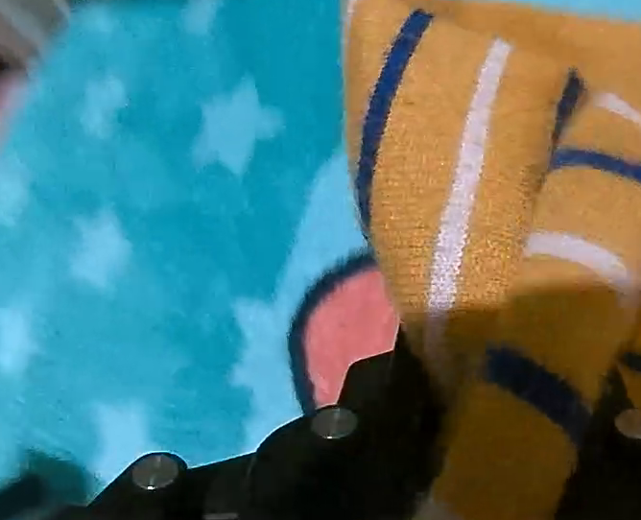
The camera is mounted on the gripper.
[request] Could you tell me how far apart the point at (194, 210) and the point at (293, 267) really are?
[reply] 7.6 centimetres
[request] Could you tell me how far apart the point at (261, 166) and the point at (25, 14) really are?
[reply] 37.0 centimetres
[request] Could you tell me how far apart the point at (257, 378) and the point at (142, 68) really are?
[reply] 24.2 centimetres
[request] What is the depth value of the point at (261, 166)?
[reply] 28.6 centimetres
